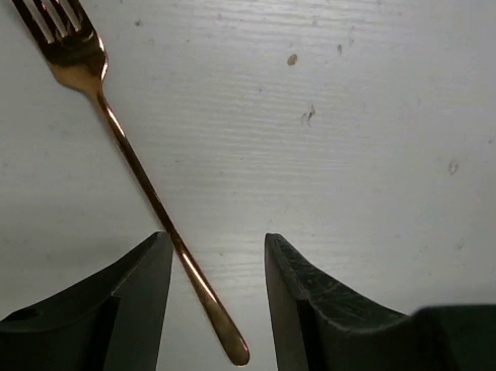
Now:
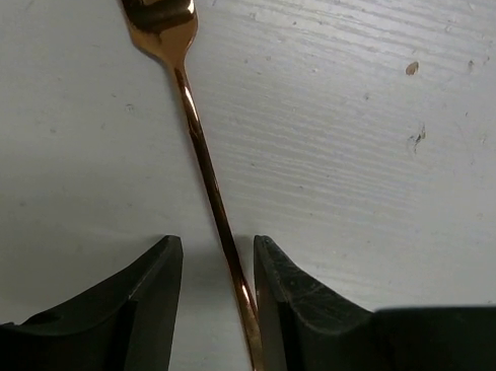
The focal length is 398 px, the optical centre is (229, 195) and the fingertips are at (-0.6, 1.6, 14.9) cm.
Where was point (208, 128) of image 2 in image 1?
[134, 139]
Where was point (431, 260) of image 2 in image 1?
[343, 211]
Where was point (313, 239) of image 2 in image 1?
[241, 213]
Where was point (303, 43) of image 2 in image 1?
[198, 55]
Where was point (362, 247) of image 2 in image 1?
[283, 211]
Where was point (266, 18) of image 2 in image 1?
[163, 41]
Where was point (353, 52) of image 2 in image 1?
[241, 55]
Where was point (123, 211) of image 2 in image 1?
[79, 220]
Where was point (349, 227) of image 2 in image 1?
[268, 197]
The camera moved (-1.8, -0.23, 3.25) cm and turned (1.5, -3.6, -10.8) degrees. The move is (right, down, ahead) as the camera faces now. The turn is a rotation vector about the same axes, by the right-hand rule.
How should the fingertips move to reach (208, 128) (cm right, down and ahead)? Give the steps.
Same point in image 1: (134, 139)
Lens distortion: small
Corrected for the turn = (134, 139) rotated by (-1.5, 3.6, 10.8) degrees = (171, 136)
Parallax in x = 171 - 208 = -37 px
Pixels from centre = 171 - 229 = -58 px
Depth = (focal length · move right - pixels from centre · move ahead) / parallax = (398 · (-1.8) - (-58) · 3.25) / (-37) = (-716.4 - (-188.5)) / (-37) = -527.9 / (-37) = 14.3 cm
Right of the camera = (x - centre x) · depth / focal length = (208 - 229) · 14.3 / 398 = -0.8 cm
Down from the camera = (y - centre y) · depth / focal length = (128 - 195) · 14.3 / 398 = -2.4 cm
From the fingertips = (right, down, depth) - fingertips = (-0.8, -2.4, 14.3) - (-0.6, 1.6, 14.9) = (-0.2, -4.0, -0.6) cm
If I closed now, would that point be between the fingertips? no
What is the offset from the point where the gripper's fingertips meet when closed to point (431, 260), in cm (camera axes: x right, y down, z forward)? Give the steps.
Same point in image 1: (343, 211)
Lens distortion: small
Corrected for the turn = (343, 211) rotated by (-1.5, 3.6, 10.8) degrees = (365, 246)
Parallax in x = 365 - 431 = -66 px
Pixels from centre = 365 - 229 = 136 px
Depth = (focal length · move right - pixels from centre · move ahead) / parallax = (398 · (-1.8) - 136 · 3.25) / (-66) = (-716.4 - 442) / (-66) = -1158.4 / (-66) = 17.6 cm
Right of the camera = (x - centre x) · depth / focal length = (431 - 229) · 17.6 / 398 = 8.9 cm
Down from the camera = (y - centre y) · depth / focal length = (260 - 195) · 17.6 / 398 = 2.9 cm
From the fingertips = (right, down, depth) - fingertips = (8.9, 2.9, 17.6) - (-0.6, 1.6, 14.9) = (9.5, 1.3, 2.7) cm
If I closed now, would that point be between the fingertips? no
